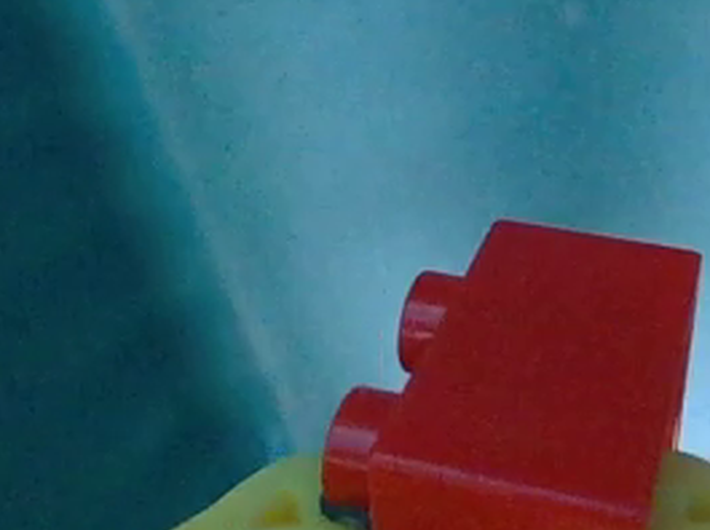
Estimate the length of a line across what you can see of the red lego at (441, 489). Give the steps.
Physical size ≈ 2.3 cm
Edge pixels: (325, 471), (648, 523)
Apparent size = √((648 - 325)² + (523 - 471)²) = 327 px
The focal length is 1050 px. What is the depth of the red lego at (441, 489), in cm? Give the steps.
Distance = focal length · physical size / apparent size = 1050 · 2.3 / 327 = 7.4 cm
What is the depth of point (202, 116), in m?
0.155
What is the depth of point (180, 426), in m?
0.149
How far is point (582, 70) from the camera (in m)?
0.150
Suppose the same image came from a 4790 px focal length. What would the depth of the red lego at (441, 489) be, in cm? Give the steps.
Distance = focal length · physical size / apparent size = 4790 · 2.3 / 327 = 33.7 cm
